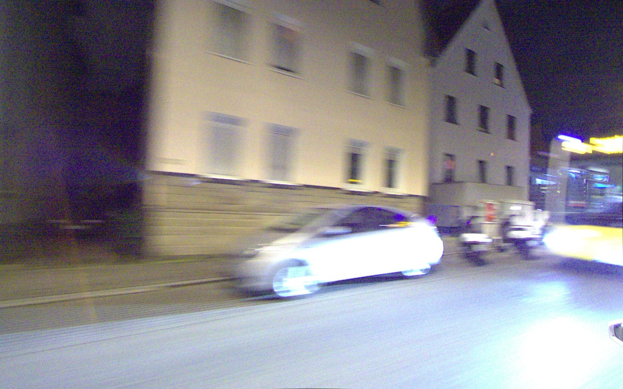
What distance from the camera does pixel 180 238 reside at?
7.77 meters

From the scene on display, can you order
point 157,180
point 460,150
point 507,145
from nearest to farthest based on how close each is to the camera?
point 157,180
point 460,150
point 507,145

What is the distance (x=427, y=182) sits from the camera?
634 inches

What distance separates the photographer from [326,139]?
32.5ft

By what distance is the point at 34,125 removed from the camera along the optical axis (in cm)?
981

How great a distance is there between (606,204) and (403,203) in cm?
565

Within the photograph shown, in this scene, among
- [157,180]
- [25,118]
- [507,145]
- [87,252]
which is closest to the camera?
[157,180]

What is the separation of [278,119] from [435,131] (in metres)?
10.4

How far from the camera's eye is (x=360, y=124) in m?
10.6

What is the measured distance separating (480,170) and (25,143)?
20.6m

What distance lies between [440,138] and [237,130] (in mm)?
11756

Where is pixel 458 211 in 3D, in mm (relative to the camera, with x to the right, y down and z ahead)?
(6248, 595, 13781)

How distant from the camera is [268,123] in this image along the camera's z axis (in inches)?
364

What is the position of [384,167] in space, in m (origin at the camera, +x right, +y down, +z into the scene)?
(2.67, -1.07, 12.05)

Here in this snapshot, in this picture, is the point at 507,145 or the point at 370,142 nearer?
the point at 370,142

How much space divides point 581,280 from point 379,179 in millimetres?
6019

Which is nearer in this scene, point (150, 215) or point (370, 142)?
point (150, 215)

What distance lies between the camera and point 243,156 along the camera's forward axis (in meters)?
8.57

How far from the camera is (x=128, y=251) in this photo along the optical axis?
329 inches

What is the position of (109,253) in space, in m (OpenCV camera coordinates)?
(-5.21, 1.40, 8.16)

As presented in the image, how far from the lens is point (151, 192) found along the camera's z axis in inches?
315

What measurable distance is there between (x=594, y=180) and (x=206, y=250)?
34.2 ft

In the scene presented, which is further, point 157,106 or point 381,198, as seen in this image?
point 381,198
